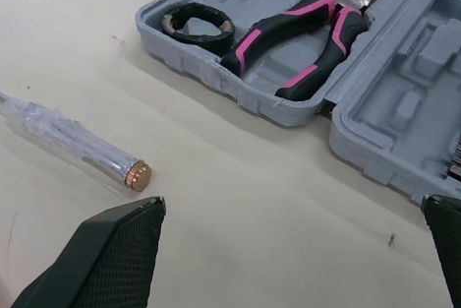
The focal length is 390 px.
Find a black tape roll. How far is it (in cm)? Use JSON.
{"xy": [175, 18], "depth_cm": 23.3}
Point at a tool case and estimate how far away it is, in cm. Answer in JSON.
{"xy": [402, 96], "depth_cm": 21.8}
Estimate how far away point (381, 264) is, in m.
0.165
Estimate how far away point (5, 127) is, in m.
0.184
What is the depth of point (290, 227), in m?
0.170
